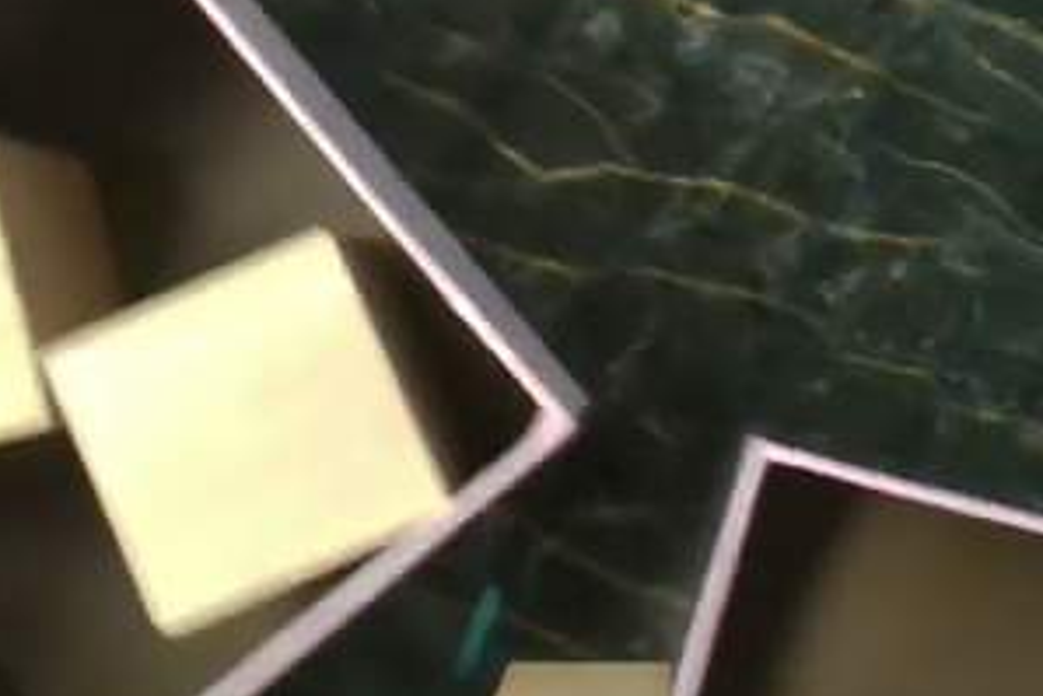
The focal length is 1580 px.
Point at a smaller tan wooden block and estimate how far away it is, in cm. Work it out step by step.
Location: (229, 393)
Edge pixels: (98, 497), (396, 367)
Apparent size = sqrt((396 - 98)**2 + (497 - 367)**2) = 325 px
True size ~ 6.1 cm
Distance = focal length * true size / apparent size = 1580 * 6.1 / 325 = 29.7 cm
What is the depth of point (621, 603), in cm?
36.0
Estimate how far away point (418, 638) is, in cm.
36.2
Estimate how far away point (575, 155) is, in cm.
35.7
